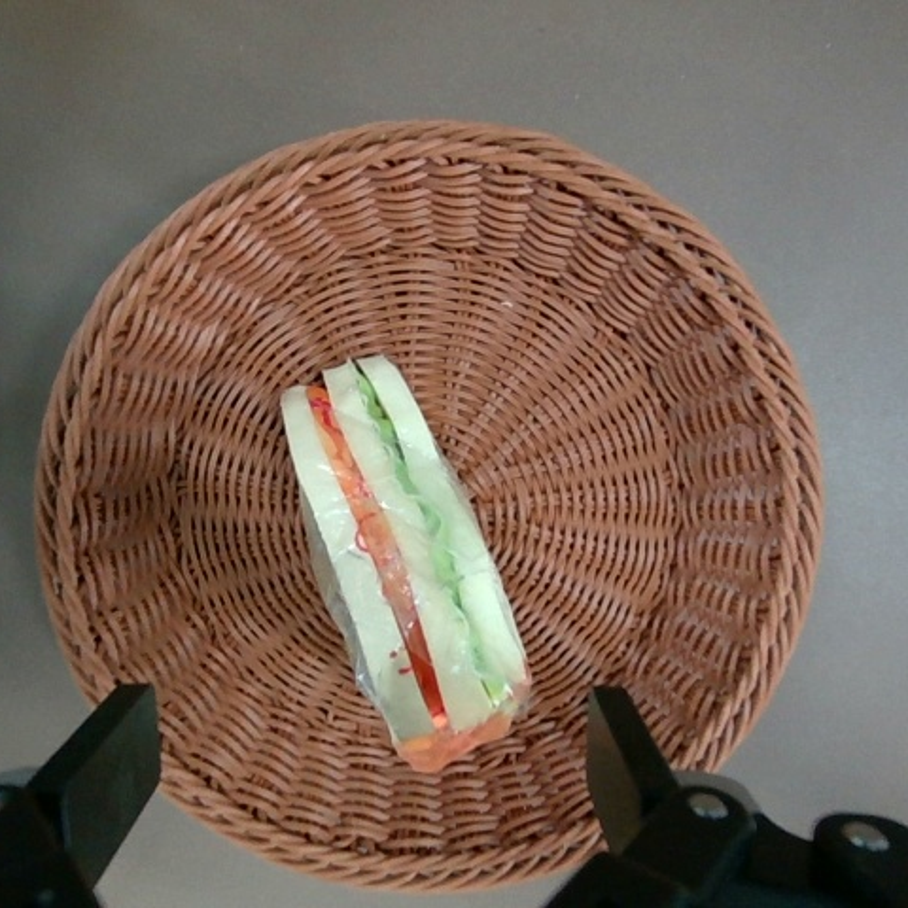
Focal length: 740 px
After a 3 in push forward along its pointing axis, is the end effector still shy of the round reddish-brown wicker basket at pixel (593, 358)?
yes
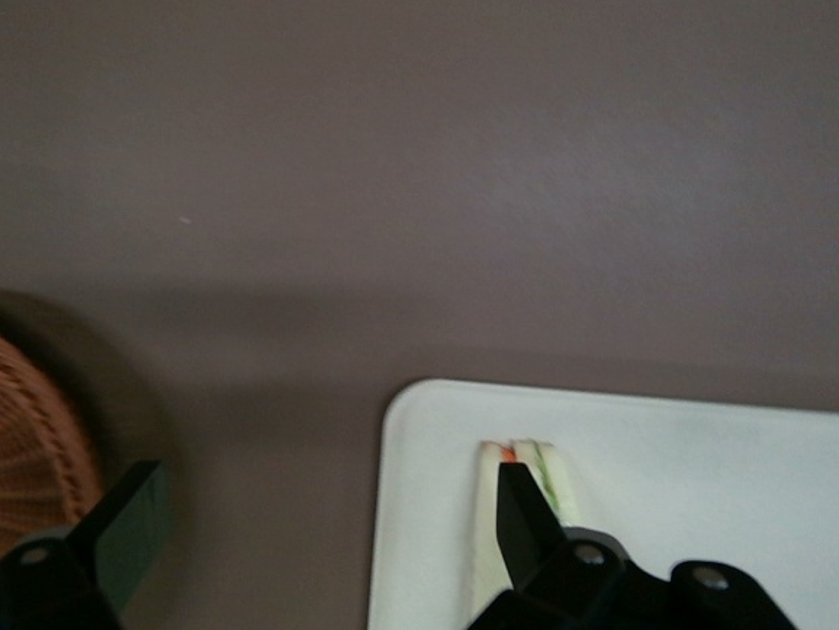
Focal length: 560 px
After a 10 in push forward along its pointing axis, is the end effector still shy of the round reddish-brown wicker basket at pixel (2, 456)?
no
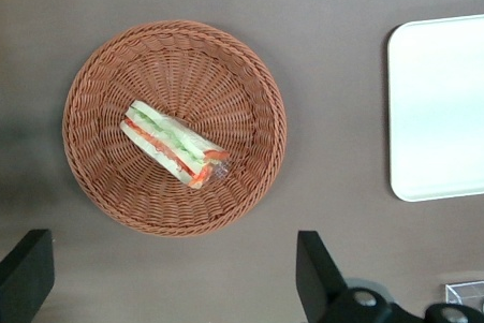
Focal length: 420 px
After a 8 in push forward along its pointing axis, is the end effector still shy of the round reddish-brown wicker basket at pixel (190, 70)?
yes
